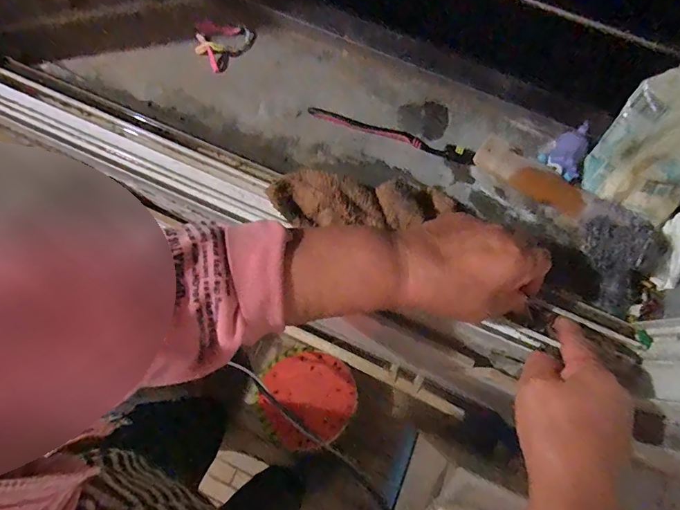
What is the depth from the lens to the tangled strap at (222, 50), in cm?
49.8
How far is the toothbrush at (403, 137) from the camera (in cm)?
47.0
